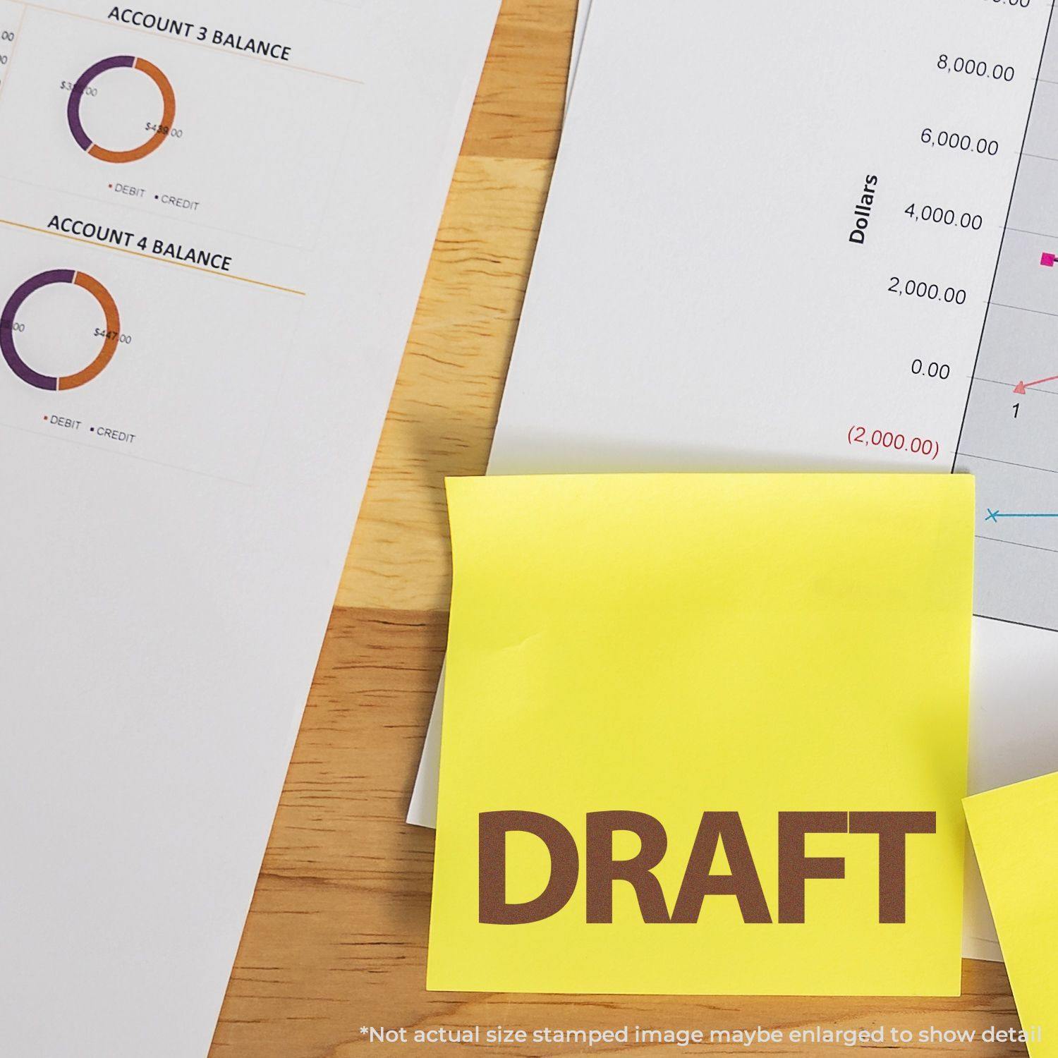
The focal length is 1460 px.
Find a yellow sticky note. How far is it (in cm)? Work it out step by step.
Position in the image: (702, 736)
Edges: (432, 922), (969, 550)
Span in pixels = sqrt((969 - 432)^2 + (922 - 550)^2) = 653 px
Real span ≈ 9.3 cm
Distance = focal length * real span / span in pixels = 1460 * 9.3 / 653 = 20.8 cm
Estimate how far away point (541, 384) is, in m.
0.21
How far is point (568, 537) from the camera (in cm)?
21.0
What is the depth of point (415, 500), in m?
0.21
